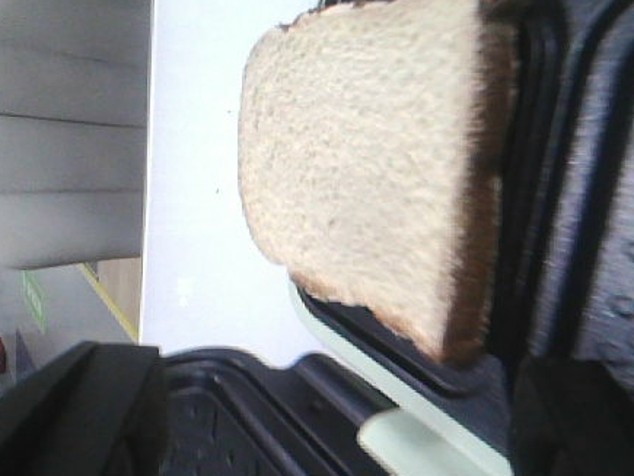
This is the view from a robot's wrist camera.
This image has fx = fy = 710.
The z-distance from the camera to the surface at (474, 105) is 19.6 cm.
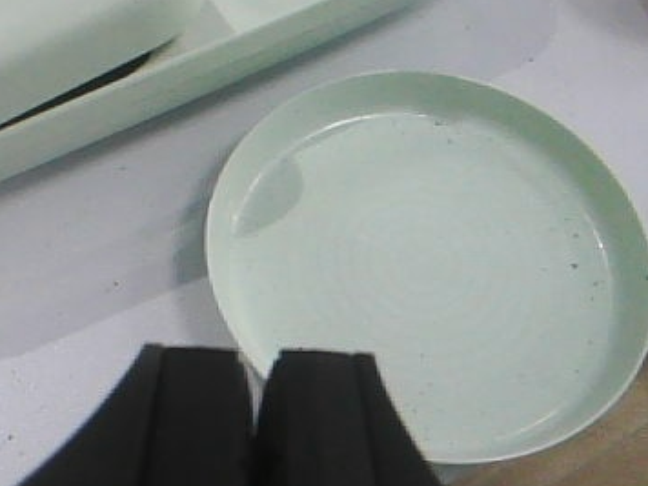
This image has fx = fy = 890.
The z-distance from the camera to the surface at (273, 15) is 38.1 cm.
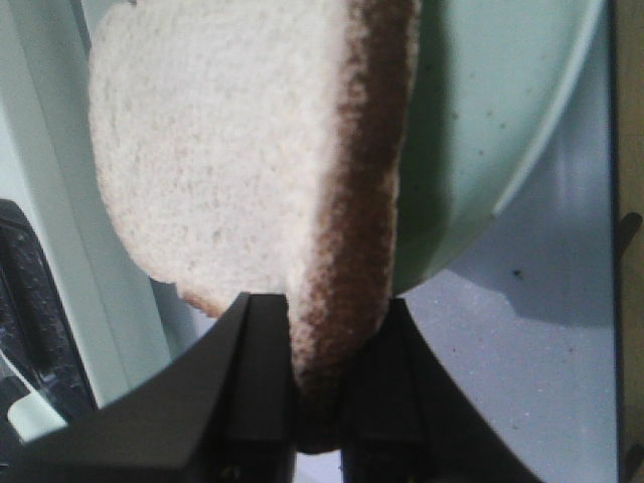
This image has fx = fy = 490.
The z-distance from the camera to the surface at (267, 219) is 12.1 cm.
